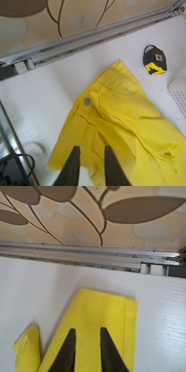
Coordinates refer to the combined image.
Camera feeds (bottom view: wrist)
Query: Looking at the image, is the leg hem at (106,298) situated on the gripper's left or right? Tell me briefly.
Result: With respect to the fingers, the leg hem at (106,298) is located on the right.
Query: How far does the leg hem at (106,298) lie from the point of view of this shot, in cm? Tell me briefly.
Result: From the lens, the leg hem at (106,298) is about 22.9 cm away.
